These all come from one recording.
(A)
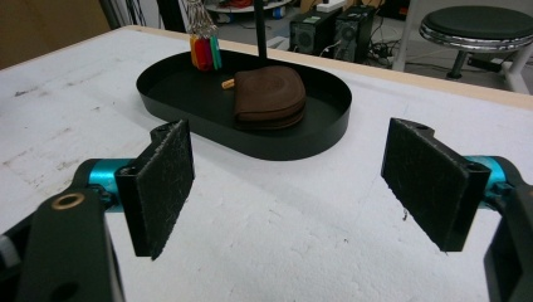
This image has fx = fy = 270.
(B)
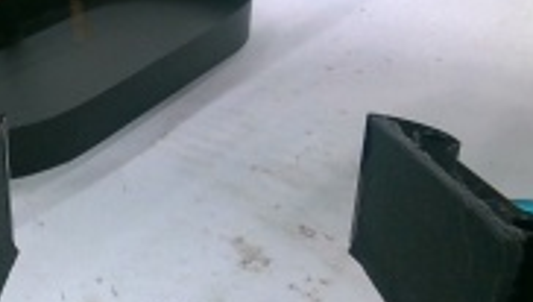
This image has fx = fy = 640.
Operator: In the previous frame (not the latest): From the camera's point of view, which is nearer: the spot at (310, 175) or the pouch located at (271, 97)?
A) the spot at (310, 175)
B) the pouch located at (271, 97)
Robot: A) the spot at (310, 175)
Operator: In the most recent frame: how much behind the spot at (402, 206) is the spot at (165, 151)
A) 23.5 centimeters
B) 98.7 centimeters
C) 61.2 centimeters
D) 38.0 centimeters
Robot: A) 23.5 centimeters
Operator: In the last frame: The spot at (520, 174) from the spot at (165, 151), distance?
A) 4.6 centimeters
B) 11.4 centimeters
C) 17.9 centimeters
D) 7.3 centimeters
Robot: C) 17.9 centimeters
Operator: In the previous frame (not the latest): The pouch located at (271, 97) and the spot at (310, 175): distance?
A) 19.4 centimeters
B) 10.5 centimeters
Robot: B) 10.5 centimeters
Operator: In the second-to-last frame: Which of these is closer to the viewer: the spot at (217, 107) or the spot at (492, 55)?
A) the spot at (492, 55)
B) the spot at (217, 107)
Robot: B) the spot at (217, 107)
